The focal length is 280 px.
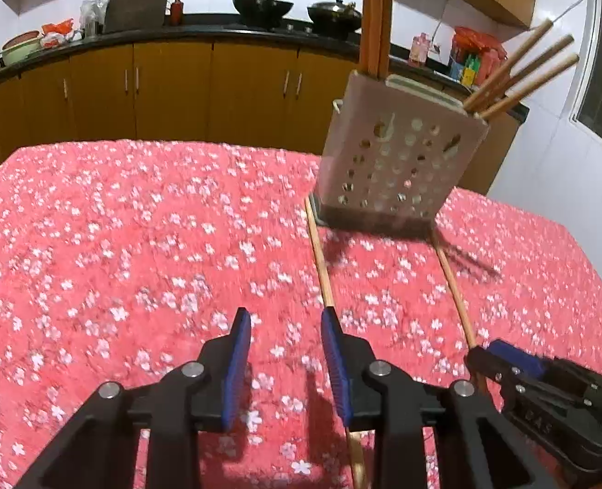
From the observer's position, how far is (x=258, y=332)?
178 mm

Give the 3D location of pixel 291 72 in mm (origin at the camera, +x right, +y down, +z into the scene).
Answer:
(-35, -795, 1134)

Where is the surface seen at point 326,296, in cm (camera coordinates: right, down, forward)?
(1.9, 3.8, 20.5)

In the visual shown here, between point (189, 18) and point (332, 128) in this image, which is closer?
point (332, 128)

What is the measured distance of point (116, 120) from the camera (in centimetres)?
111.4

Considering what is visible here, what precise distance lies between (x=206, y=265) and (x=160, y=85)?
128.2cm

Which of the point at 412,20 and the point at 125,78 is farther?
the point at 412,20

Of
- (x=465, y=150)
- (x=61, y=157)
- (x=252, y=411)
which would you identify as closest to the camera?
(x=252, y=411)

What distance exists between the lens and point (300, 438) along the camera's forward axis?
5.20 inches

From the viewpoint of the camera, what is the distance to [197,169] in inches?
11.82

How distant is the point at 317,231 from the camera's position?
10.43 inches

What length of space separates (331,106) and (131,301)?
53.21 inches

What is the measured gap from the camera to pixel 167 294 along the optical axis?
18.1 centimetres

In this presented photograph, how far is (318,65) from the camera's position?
1.123m

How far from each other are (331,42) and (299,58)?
6.98 inches

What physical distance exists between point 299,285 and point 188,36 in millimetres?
1285

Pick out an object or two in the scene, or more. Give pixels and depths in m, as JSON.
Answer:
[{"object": "kitchen counter", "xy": [195, 34], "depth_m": 0.927}]

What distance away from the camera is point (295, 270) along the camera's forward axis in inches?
8.82
